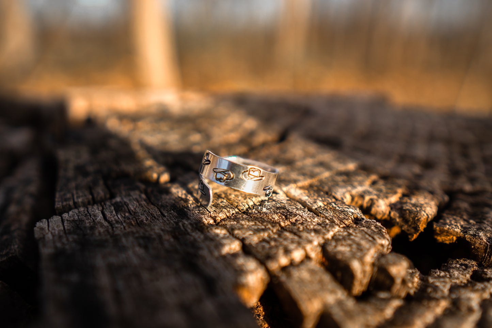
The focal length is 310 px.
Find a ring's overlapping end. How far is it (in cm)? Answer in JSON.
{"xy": [204, 193], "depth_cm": 7.5}
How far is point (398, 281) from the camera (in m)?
0.056
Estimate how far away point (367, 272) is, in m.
0.056
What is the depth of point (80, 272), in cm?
5.1
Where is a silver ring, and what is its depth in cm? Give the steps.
Pixel: (235, 175)
Opposite edges: (200, 175), (276, 176)
Apparent span = sqrt((276 - 200)^2 + (176 - 175)^2) = 76 px
Physical span ≈ 2.1 cm
Depth = focal length * physical span / apparent span = 310 * 2.1 / 76 = 8.6 cm
